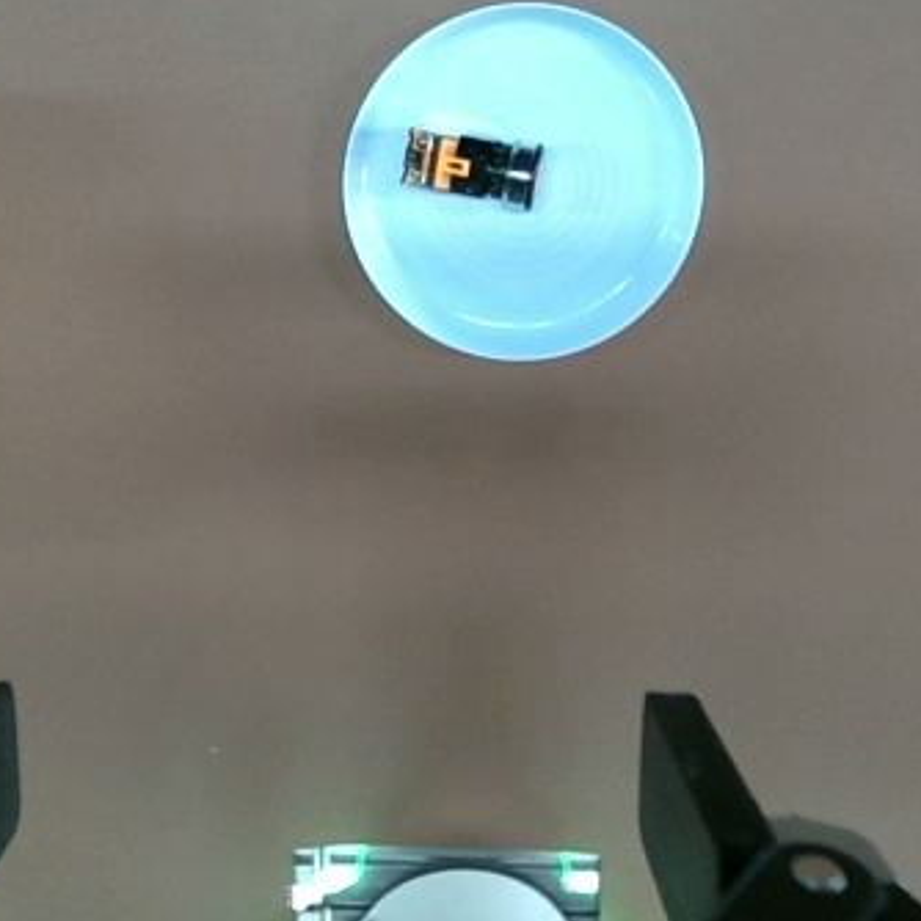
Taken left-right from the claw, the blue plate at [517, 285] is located 7.2 centimetres to the right.
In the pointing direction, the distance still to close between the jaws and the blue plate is 41.5 centimetres.
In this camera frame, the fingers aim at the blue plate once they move up.
